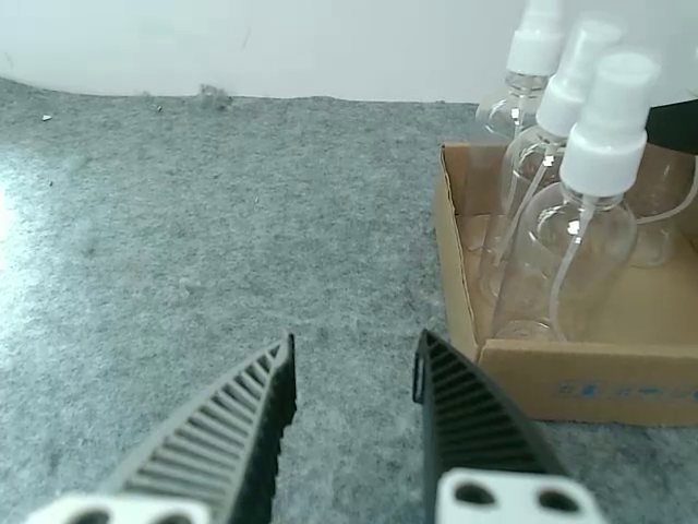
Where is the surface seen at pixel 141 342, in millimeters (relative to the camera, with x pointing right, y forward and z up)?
(-114, 273, -42)

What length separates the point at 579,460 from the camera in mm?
222

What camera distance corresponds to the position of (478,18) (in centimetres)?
42.6

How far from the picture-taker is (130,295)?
0.298m

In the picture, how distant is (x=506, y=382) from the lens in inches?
8.58

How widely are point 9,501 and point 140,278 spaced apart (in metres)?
0.135

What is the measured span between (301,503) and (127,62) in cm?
45.4

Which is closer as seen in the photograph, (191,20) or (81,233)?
(81,233)

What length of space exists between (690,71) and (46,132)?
1.874 ft

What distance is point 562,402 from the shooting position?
22.6cm

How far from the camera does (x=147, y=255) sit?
0.322m

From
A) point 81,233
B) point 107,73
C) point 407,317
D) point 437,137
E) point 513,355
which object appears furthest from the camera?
point 107,73

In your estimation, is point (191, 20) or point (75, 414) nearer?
point (75, 414)

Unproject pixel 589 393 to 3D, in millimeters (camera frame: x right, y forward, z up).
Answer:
(108, 220, -57)

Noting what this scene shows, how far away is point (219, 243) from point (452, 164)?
16.3 cm

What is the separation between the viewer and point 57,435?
0.778ft

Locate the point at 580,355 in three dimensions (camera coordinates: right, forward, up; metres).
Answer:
(0.096, 0.203, -0.037)

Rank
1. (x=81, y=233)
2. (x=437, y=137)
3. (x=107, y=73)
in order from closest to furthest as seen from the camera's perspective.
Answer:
1. (x=81, y=233)
2. (x=437, y=137)
3. (x=107, y=73)

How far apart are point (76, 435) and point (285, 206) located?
0.190 m

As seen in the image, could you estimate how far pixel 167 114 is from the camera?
0.443 m

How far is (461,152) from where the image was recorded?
1.038ft

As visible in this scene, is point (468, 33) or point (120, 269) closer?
point (120, 269)

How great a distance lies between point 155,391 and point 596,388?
0.210 metres
